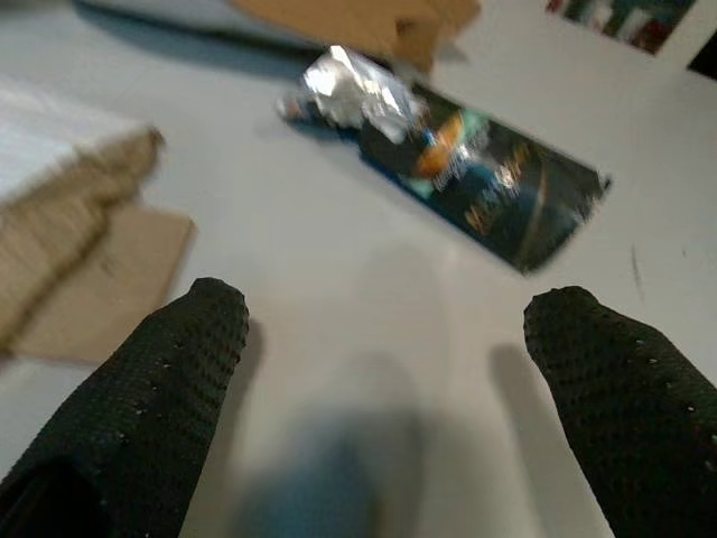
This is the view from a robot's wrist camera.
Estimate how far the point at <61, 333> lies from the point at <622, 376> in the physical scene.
11.1 cm
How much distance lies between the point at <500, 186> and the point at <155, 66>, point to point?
14.8 cm
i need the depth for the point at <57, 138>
12.9 cm
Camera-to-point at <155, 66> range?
18.8 cm
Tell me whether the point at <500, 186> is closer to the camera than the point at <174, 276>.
No
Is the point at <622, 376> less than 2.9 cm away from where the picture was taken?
No
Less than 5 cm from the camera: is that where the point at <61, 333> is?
No
